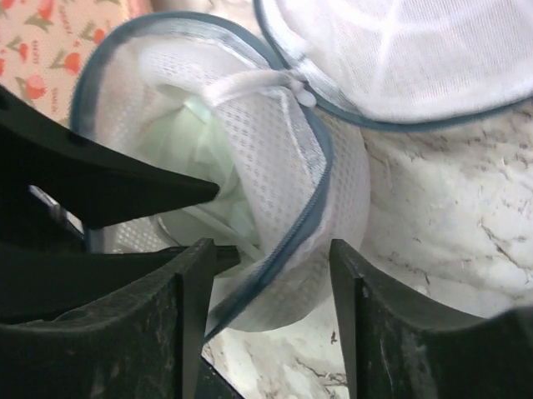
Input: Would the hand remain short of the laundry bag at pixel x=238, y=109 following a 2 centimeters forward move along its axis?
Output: Yes.
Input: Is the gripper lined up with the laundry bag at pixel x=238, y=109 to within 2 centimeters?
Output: No.
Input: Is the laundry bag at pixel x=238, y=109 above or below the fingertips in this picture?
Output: Above.
